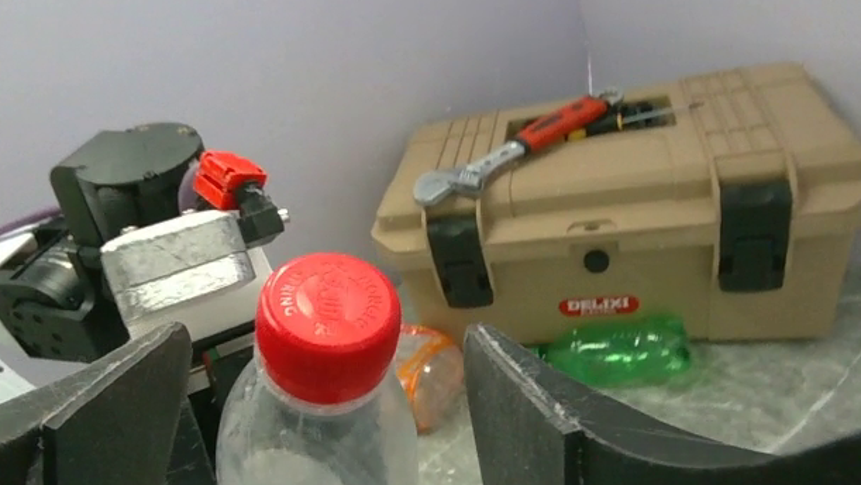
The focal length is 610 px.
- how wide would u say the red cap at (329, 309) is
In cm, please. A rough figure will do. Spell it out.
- three centimetres
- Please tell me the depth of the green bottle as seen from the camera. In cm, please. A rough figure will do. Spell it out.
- sixty-one centimetres
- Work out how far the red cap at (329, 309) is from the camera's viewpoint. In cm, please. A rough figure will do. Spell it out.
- thirteen centimetres
